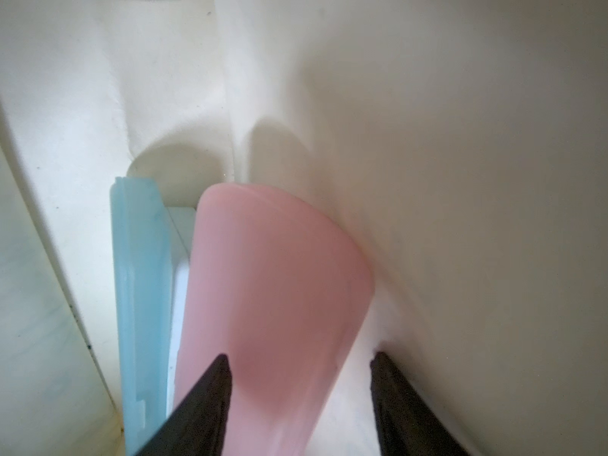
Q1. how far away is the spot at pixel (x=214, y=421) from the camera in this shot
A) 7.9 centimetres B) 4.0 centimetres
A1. A

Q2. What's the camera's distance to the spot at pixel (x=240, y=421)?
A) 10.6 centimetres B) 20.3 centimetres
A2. A

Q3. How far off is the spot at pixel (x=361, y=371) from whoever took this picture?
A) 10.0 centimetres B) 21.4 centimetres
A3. A

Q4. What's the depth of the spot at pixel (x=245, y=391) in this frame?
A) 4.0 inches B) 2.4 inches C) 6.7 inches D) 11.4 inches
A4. A

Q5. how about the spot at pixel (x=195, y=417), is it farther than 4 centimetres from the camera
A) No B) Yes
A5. B

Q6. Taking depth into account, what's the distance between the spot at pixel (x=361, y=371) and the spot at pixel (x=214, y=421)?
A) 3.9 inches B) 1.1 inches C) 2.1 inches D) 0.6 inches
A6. C

